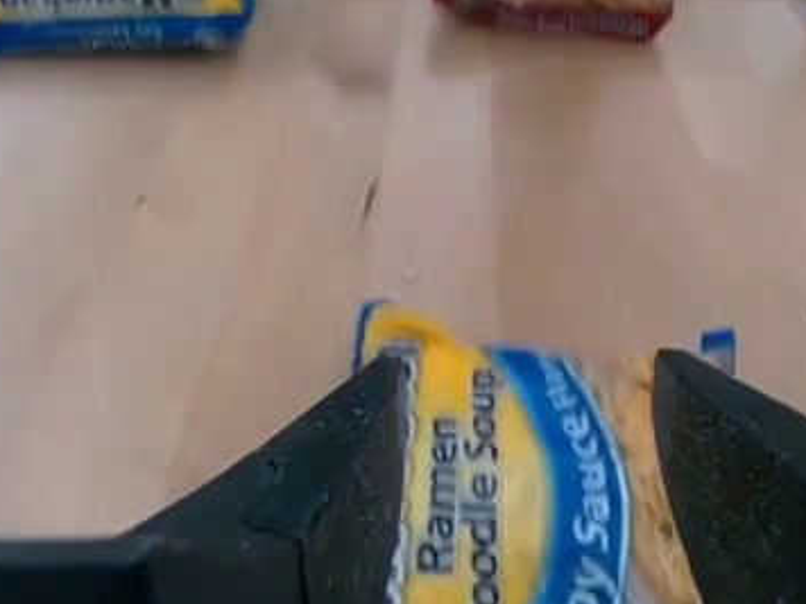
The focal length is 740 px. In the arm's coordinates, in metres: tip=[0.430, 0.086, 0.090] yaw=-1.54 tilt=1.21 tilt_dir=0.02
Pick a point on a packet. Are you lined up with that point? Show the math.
Packet: pixel (501, 492)
Spot straight below the gripper: (486, 598)
Gap right in the image ≈ 0.005 m
Gap up in the image ≈ 0.023 m
Image right, in the arm's axes = (cos(yaw), sin(yaw)) = (cos(-1.54), sin(-1.54)) = (0.031, -1.000)
Image up, in the arm's axes = (-sin(yaw), cos(yaw)) = (1.000, 0.031)
Move = gap right · image right + gap up · image up = 0.005 · (0.031, -1.000) + 0.023 · (1.000, 0.031) = (0.023, -0.004) m
Goal = tip + move = (0.430, 0.086) + (0.023, -0.004) = (0.453, 0.082) m
Length of the move = √(0.023² + (-0.004)²) = 0.023 m
Lined up (within 0.02 m)? 0.023 ≥ 0.02, so no
